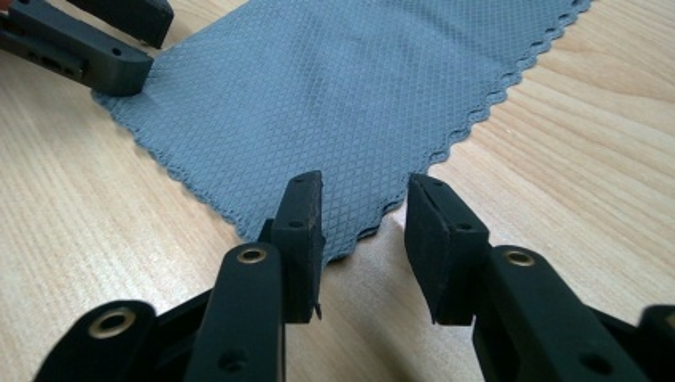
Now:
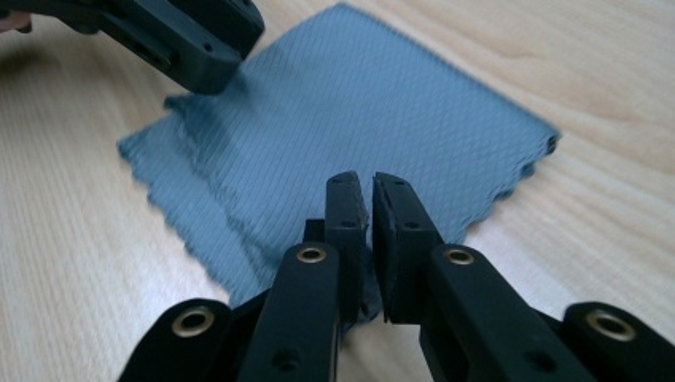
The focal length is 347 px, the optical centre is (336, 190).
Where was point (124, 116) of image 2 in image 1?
hidden
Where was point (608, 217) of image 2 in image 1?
[573, 131]
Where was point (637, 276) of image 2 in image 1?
[600, 176]
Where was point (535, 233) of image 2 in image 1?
[512, 148]
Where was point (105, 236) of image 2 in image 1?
[87, 181]
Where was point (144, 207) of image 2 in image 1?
[126, 152]
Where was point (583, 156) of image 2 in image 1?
[547, 83]
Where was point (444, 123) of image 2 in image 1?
[421, 59]
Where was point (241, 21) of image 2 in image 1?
moved
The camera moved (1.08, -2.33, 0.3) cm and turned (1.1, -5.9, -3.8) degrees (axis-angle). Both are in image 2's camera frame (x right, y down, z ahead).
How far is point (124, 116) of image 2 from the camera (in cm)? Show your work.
Same point in image 1: hidden, so can't triangulate
Depth by eye ≈ 16.0 cm
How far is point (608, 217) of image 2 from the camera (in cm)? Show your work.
Same point in image 1: (573, 131)
Lens distortion: small
With the camera's turn undone = (573, 131) rotated by (-1.1, 5.9, 3.8) degrees = (632, 152)
Disparity in y = 152 - 217 = -65 px
Pixels from centre = 152 - 190 = -38 px
Depth = (focal length · move down - pixels from centre · move ahead) / disparity = (347 · (-2.33) - (-38) · 0.3) / (-65) = (-808.51 - (-11.4)) / (-65) = -797.11 / (-65) = 12.3 cm
